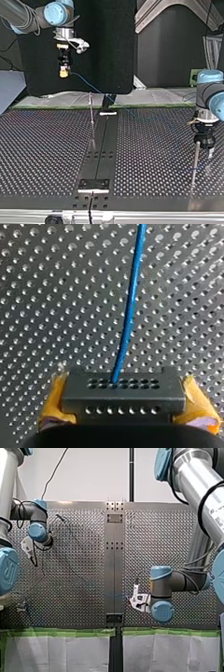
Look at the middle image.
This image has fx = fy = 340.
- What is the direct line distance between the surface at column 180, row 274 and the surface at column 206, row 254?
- Around 3.6 cm
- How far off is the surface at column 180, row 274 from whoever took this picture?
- Around 40.0 cm
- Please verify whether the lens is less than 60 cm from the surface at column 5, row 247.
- Yes
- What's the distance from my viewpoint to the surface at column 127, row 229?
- Around 37.8 cm
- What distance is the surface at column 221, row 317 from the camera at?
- Around 42.5 cm
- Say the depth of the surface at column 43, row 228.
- Around 38.5 cm
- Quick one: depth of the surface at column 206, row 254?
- Around 38.7 cm
